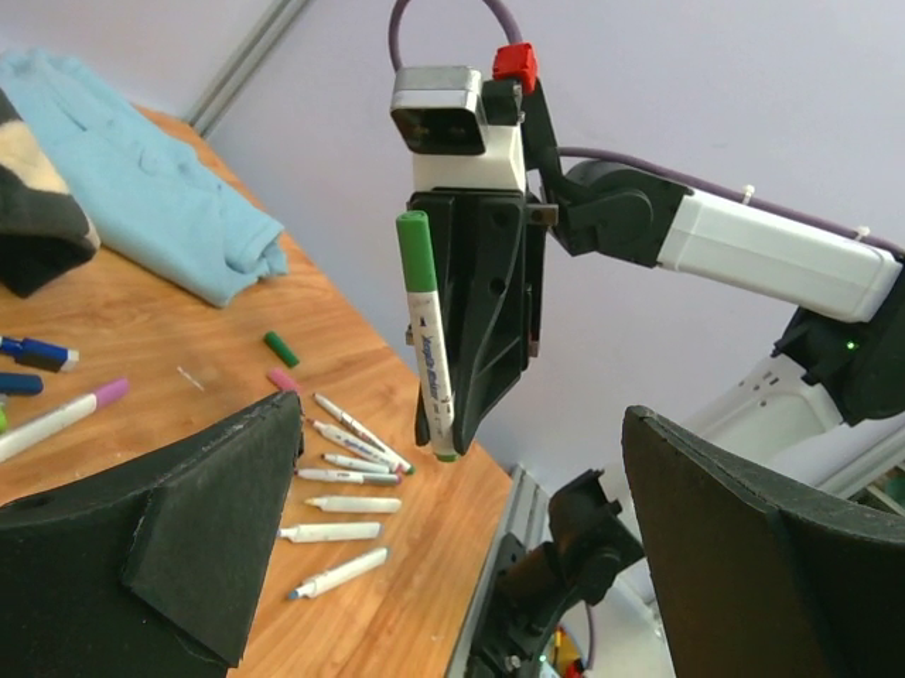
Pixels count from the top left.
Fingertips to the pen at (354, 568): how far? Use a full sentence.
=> The straight-line distance between the gripper tips and the pen at (354, 568) is 30.0 cm.
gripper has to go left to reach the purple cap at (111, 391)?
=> yes
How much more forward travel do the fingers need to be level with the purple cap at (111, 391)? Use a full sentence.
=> The gripper's remaining advance to be level with the purple cap at (111, 391) is 11.1 cm.
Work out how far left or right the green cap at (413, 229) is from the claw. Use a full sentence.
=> The lateral offset of the green cap at (413, 229) from the gripper fingertips is 1.9 cm left.
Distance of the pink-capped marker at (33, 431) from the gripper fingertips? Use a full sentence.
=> The straight-line distance between the gripper tips and the pink-capped marker at (33, 431) is 26.6 cm.
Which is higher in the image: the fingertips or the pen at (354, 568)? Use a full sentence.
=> In the image, the fingertips appear higher than the pen at (354, 568).
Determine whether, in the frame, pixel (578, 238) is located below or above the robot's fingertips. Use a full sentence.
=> In the frame, pixel (578, 238) is above the robot's fingertips.
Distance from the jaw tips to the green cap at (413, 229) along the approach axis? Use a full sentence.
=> The approach depth from the fingertips to the green cap at (413, 229) is about 8.2 cm.
